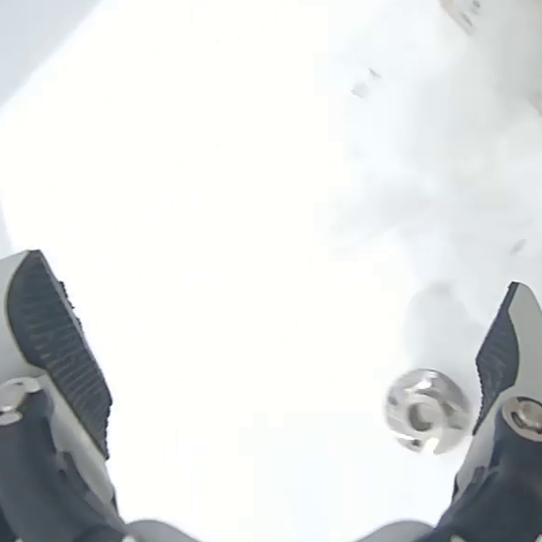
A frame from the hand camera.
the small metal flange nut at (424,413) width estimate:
5.6 centimeters
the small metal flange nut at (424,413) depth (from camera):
29.7 centimeters
